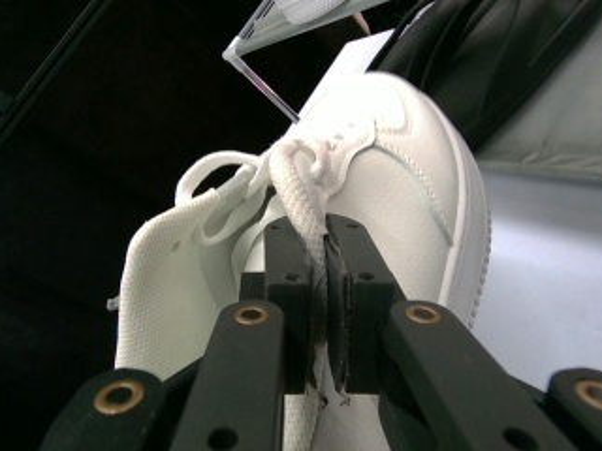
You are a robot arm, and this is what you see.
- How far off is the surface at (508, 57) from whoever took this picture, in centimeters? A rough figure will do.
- roughly 35 cm
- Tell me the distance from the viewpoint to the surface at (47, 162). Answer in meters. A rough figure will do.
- roughly 1.10 m
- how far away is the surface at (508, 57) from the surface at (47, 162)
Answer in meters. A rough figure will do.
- roughly 1.16 m
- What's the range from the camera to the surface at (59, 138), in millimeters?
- roughly 1103 mm
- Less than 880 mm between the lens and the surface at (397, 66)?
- yes
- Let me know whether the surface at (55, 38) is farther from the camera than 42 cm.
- yes
